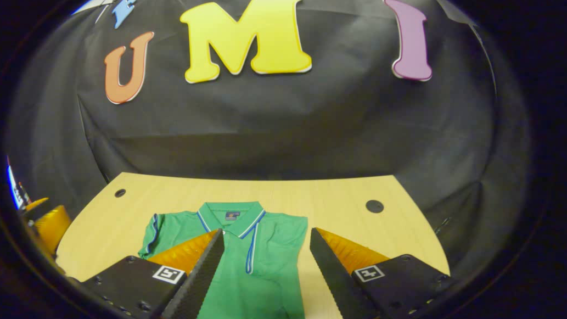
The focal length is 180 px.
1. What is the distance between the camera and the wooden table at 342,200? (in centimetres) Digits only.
46.1
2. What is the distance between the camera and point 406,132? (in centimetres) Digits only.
43.8
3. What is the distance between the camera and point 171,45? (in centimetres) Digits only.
32.1
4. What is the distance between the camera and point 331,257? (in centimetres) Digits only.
9.8
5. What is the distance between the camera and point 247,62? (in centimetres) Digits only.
35.5
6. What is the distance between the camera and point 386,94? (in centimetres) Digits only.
37.8
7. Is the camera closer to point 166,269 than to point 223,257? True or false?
true
